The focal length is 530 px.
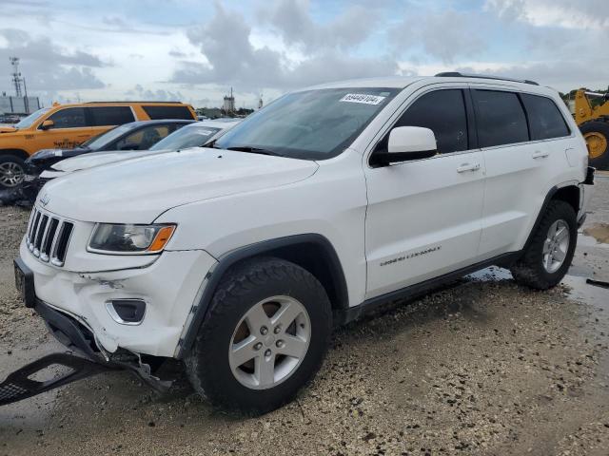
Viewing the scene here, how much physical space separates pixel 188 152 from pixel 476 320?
255cm

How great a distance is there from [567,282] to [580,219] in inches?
25.5

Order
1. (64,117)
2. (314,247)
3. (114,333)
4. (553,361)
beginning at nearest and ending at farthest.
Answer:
(114,333) < (314,247) < (553,361) < (64,117)

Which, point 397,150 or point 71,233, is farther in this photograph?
point 397,150

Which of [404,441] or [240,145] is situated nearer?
[404,441]

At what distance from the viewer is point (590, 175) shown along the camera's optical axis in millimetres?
4820

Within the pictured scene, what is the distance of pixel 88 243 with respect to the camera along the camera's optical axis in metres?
2.43

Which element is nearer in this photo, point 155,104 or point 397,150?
point 397,150

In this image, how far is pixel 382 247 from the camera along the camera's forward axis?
3129 mm

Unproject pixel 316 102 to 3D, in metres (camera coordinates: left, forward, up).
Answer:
(-0.08, 3.71, 0.89)

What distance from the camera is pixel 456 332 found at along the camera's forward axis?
3936 mm

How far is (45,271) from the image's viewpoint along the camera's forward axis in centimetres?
267

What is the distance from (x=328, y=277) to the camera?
118 inches

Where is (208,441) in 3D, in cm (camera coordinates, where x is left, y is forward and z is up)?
(48, 265, -108)

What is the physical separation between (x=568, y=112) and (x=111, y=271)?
4.31m

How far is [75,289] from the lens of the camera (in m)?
2.51

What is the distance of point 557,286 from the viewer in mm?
5008

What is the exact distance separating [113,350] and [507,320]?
121 inches

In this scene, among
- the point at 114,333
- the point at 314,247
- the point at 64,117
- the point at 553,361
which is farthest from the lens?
the point at 64,117

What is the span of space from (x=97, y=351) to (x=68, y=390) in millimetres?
915

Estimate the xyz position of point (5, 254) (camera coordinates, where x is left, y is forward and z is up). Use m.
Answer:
(3.48, 6.12, -0.30)

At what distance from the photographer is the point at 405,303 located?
4.48 m

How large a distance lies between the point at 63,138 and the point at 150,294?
384 inches
